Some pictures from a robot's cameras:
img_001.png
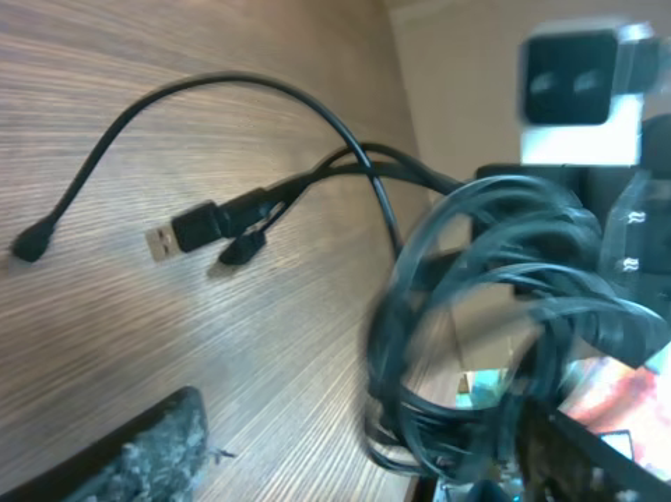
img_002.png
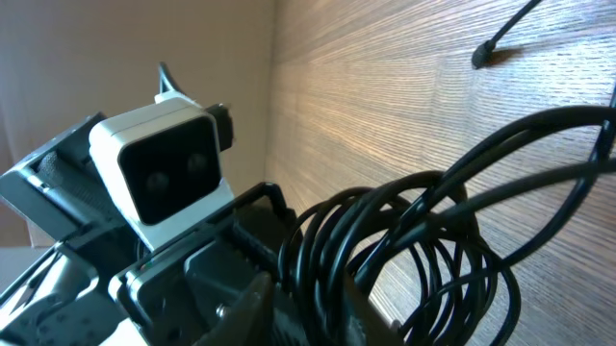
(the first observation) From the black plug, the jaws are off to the right as seen in the photo.
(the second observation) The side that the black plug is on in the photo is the right.
